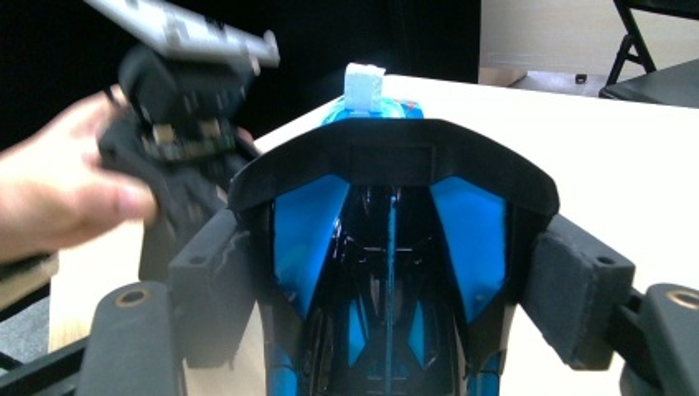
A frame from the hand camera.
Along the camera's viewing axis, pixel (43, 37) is 64 cm out.
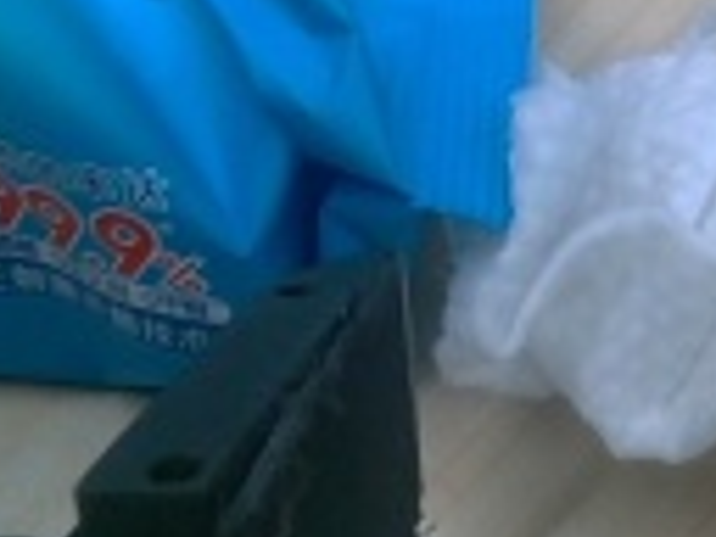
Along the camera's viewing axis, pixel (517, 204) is 12 cm out.
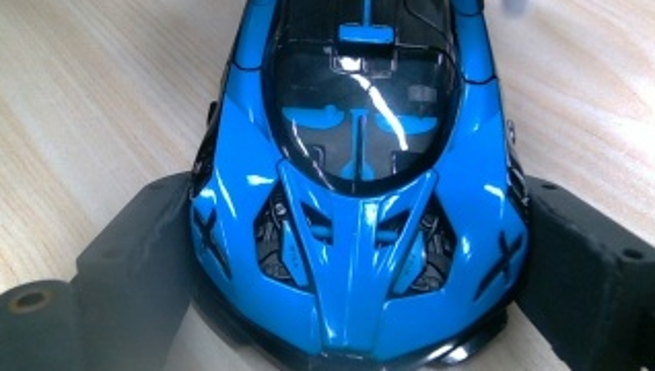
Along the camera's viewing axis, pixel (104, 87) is 13 cm out.
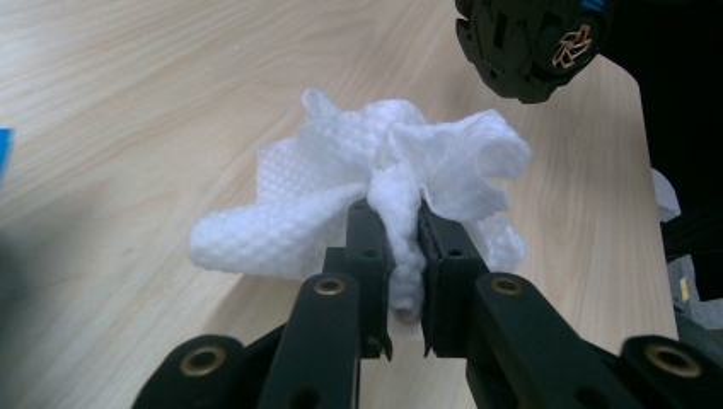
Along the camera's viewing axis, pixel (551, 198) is 22 cm out.
